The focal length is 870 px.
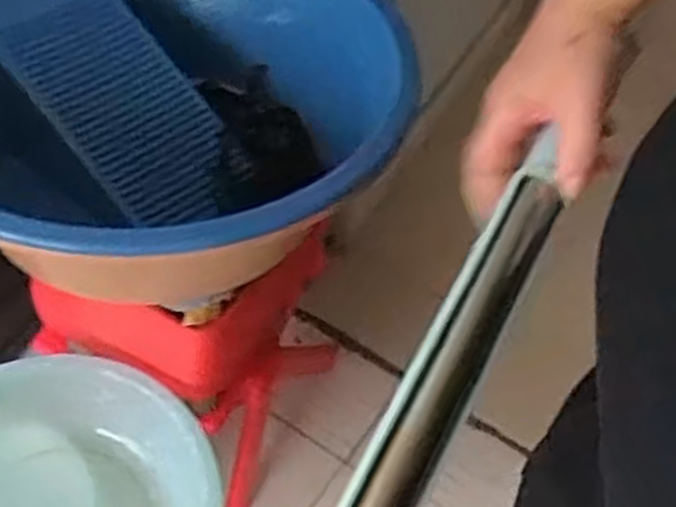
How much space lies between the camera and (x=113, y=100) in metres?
0.904

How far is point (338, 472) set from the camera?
130.2cm

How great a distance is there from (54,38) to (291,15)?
0.267 meters

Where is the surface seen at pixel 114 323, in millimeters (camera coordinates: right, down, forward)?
(-240, 74, 896)

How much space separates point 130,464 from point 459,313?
0.571 meters

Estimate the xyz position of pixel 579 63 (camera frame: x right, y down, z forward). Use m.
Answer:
(0.123, -0.099, 0.476)

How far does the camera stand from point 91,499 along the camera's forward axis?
938 mm

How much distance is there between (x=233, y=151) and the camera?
933 mm

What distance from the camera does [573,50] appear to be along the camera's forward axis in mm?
475

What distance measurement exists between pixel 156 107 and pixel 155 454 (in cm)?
37.2

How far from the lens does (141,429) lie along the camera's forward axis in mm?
904

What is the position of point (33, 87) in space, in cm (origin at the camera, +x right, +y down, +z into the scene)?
(-31.5, -17.0, 87.1)

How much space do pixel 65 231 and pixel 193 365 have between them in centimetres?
33.7

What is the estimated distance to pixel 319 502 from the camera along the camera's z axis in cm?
126.3

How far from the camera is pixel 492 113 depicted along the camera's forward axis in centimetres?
50.7

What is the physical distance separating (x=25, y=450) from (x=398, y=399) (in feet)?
1.959

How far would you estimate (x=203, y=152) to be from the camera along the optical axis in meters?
0.921
